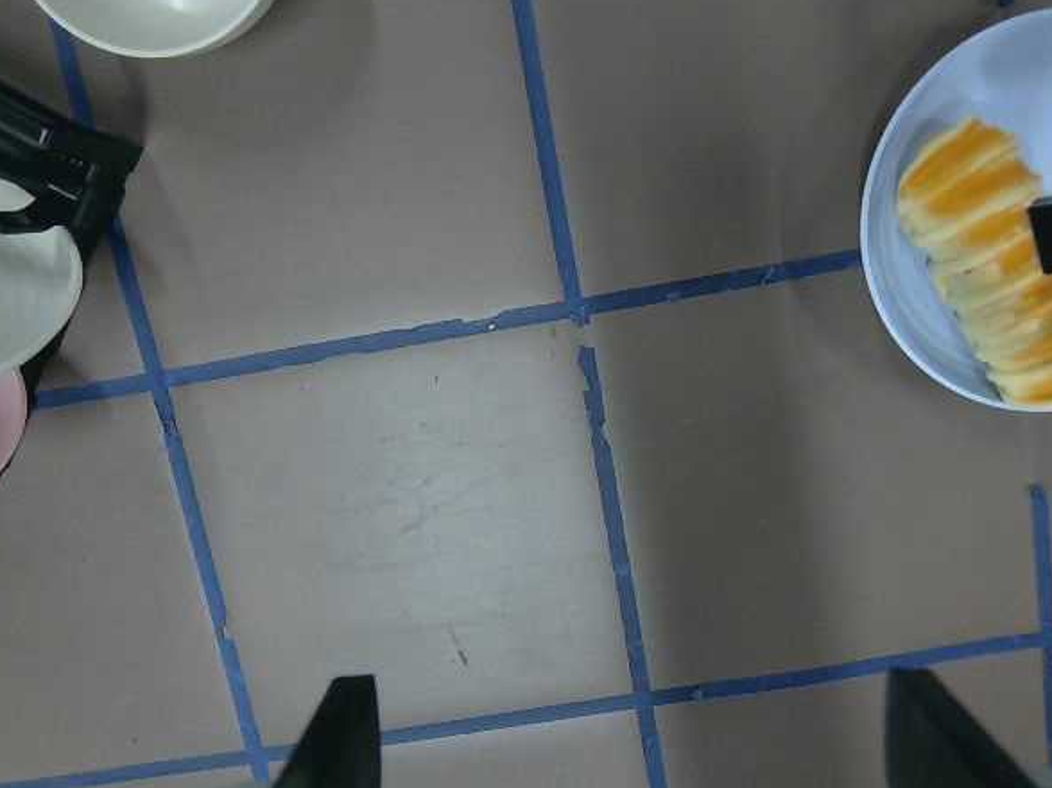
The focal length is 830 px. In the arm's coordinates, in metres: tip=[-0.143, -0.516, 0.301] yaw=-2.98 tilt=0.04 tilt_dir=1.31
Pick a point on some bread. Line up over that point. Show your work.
Bread: pixel (1043, 332)
Spot straight below the gripper: (594, 414)
Offset right in the picture: about 0.217 m
Offset up in the picture: about 0.045 m
Picture right, in the arm's axes = (cos(yaw), sin(yaw)) = (cos(-2.98), sin(-2.98)) = (-0.987, -0.161)
Picture up, in the arm's axes = (-sin(yaw), cos(yaw)) = (0.161, -0.987)
Move = offset right * picture right + offset up * picture up = 0.217 * (-0.987, -0.161) + 0.045 * (0.161, -0.987) = (-0.207, -0.079) m
Target = tip + move = (-0.143, -0.516) + (-0.207, -0.079) = (-0.350, -0.595) m
Length of the move = sqrt((-0.207)^2 + (-0.079)^2) = 0.222 m
Lined up before moving (within 0.02 m)? 0.222 >= 0.02, so no
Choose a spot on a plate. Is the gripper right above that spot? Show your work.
Plate: pixel (1043, 76)
Spot straight below the gripper: (594, 414)
Offset right in the picture: about 0.234 m
Offset up in the picture: about 0.173 m
Picture right, in the arm's axes = (cos(yaw), sin(yaw)) = (cos(-2.98), sin(-2.98)) = (-0.987, -0.161)
Picture up, in the arm's axes = (-sin(yaw), cos(yaw)) = (0.161, -0.987)
Move = offset right * picture right + offset up * picture up = 0.234 * (-0.987, -0.161) + 0.173 * (0.161, -0.987) = (-0.203, -0.208) m
Target = tip + move = (-0.143, -0.516) + (-0.203, -0.208) = (-0.346, -0.724) m
Length of the move = sqrt((-0.203)^2 + (-0.208)^2) = 0.291 m
Lined up (within 0.02 m)? 0.291 >= 0.02, so no
